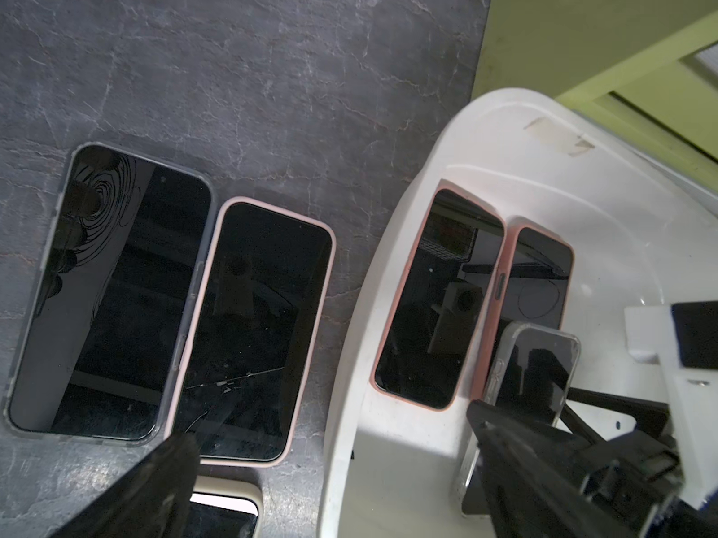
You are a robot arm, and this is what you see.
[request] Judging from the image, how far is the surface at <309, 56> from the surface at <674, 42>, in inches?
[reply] About 7.2 in
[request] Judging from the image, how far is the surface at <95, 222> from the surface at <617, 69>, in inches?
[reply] About 10.8 in
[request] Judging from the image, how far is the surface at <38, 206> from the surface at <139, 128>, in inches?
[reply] About 2.6 in
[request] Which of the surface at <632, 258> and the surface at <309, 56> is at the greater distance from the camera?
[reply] The surface at <632, 258>
